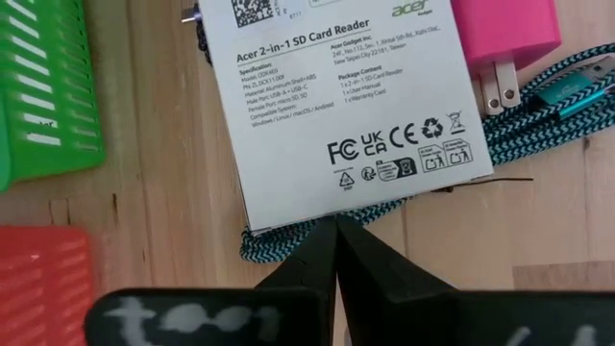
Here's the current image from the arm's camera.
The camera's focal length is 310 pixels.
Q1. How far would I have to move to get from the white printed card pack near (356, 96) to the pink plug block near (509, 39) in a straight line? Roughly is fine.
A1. 5 cm

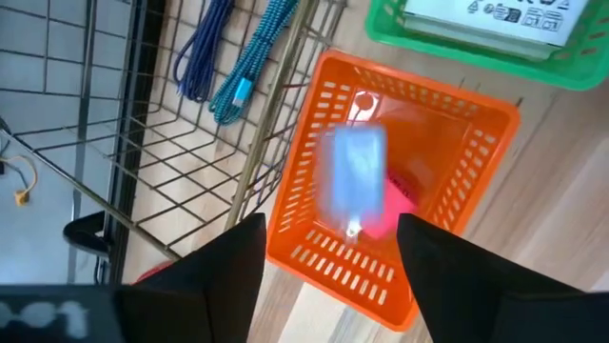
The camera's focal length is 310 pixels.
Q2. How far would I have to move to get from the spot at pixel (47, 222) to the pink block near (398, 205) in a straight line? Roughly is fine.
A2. 258 cm

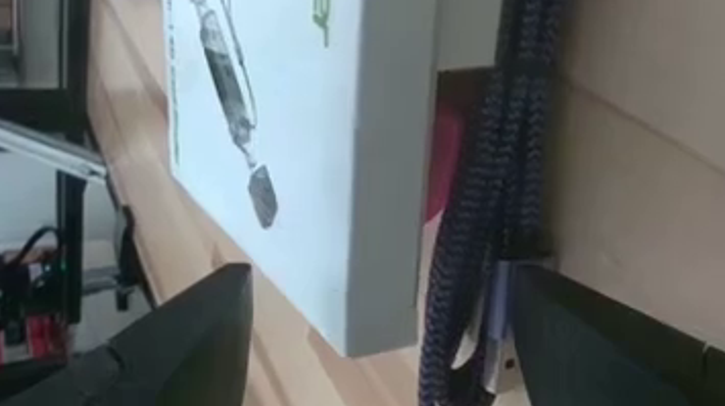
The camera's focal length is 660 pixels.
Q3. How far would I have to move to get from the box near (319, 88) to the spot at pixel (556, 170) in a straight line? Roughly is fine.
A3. 5 cm

